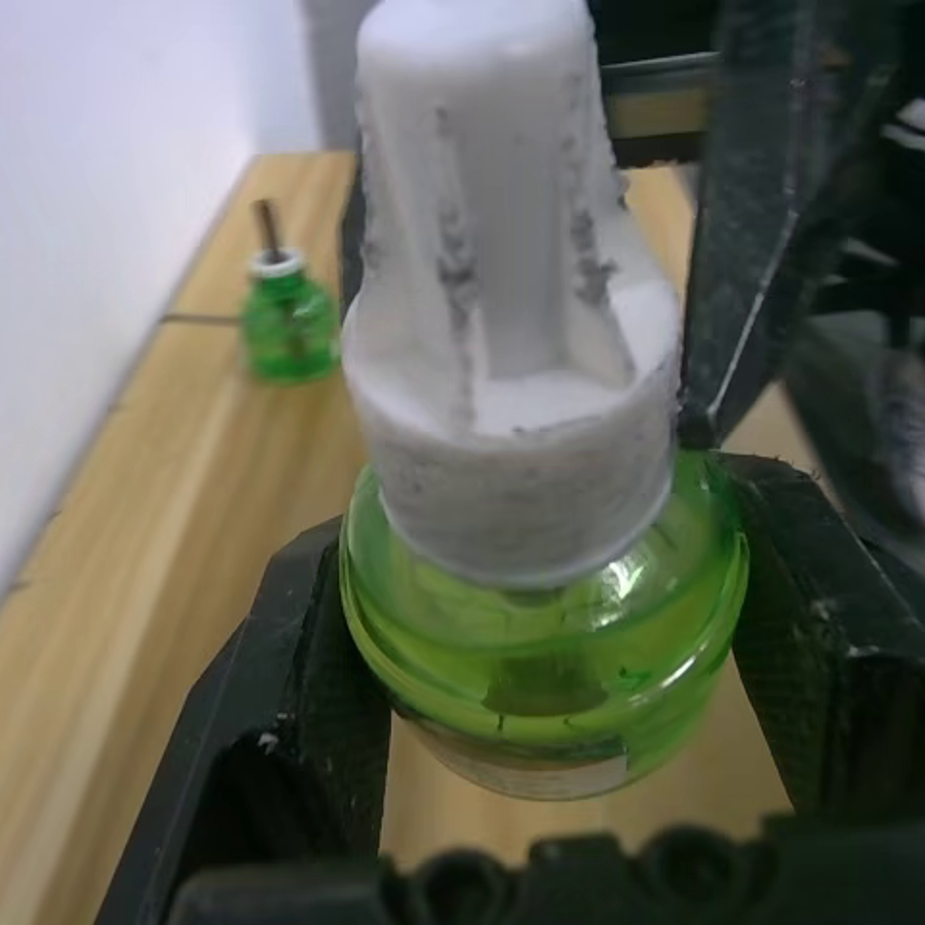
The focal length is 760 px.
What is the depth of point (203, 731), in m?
0.064
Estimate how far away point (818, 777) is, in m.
0.067
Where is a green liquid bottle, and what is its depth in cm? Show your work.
Pixel: (552, 692)
Opposite edges: (355, 641), (736, 620)
Span in pixels = sqrt((736 - 355)^2 + (641 - 620)^2) = 382 px
Actual span: about 3.7 cm
Distance = focal length * actual span / span in pixels = 760 * 3.7 / 382 = 7.4 cm
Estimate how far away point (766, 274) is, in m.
0.067
